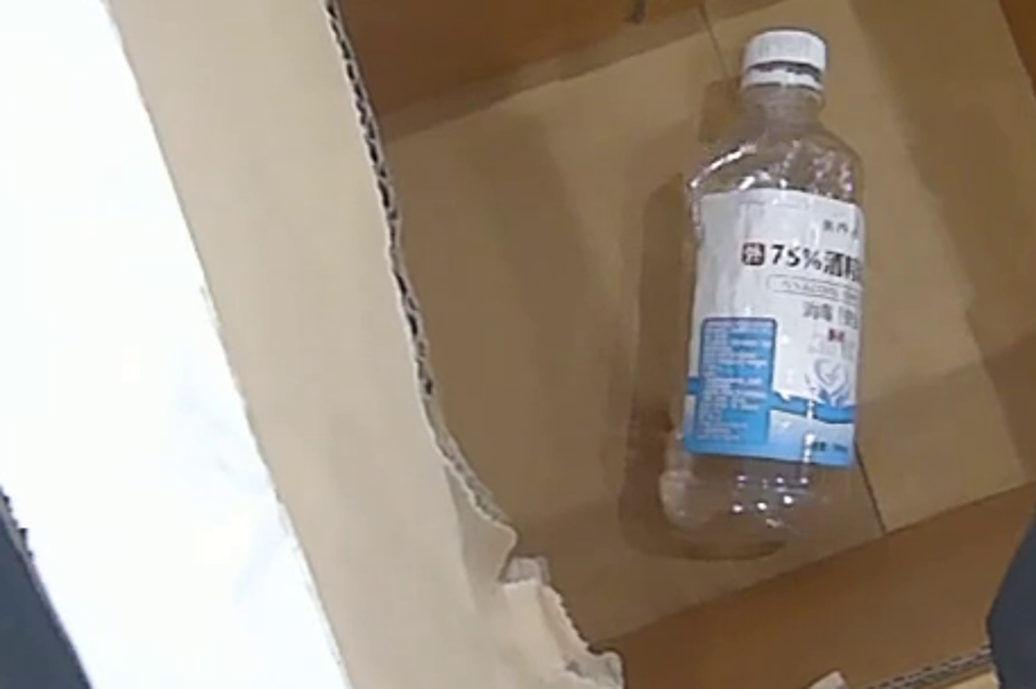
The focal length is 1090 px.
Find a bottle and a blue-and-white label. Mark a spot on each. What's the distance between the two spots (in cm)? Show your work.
Bottle: at (765, 436), depth ≈ 35.4 cm
Blue-and-white label: at (774, 311), depth ≈ 35.8 cm
Offset across the image ≈ 4.1 cm
Depth offset = 35.8 - 35.4 = 0.4 cm
Straight-line distance = √(offset across the image² + depth offset²) = √(4.1² + 0.4²) = 4.1 cm
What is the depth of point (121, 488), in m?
0.424
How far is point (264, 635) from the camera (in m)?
0.424
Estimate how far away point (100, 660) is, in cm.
42.1
